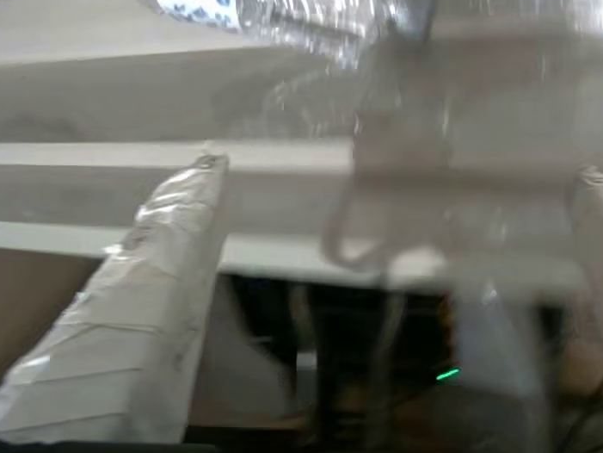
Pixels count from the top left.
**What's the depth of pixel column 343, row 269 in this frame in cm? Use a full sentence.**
The camera sees pixel column 343, row 269 at a depth of 21.5 cm.

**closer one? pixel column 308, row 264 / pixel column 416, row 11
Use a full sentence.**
Looking at pixel column 308, row 264 and pixel column 416, row 11, the camera sits closer to pixel column 308, row 264.

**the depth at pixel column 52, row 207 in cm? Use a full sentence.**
From the lens, pixel column 52, row 207 is about 31.4 cm away.

